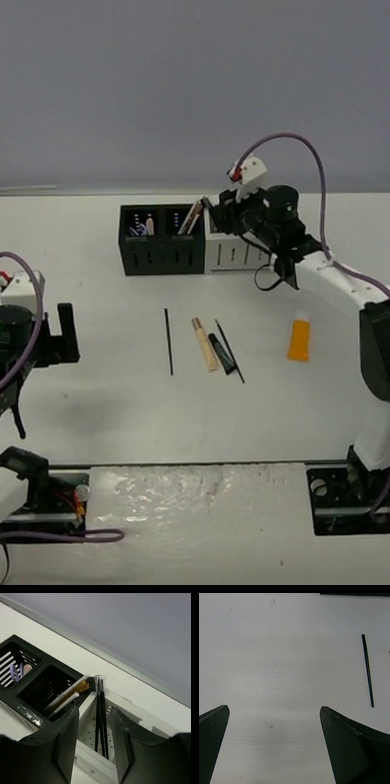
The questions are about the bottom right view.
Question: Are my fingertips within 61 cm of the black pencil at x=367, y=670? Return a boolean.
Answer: True

